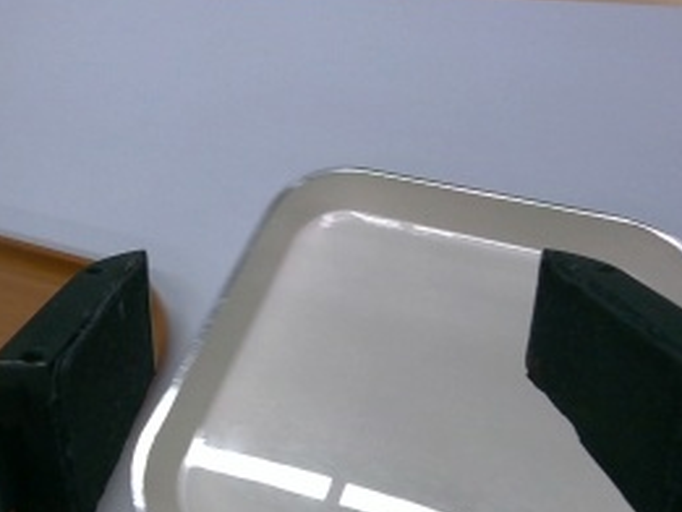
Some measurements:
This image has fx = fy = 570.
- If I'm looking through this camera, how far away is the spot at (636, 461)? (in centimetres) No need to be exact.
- 8 centimeters
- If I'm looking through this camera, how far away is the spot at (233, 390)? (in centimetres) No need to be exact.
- 19 centimeters
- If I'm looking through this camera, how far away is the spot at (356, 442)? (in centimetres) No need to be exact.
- 18 centimeters
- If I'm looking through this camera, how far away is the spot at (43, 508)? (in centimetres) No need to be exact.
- 7 centimeters
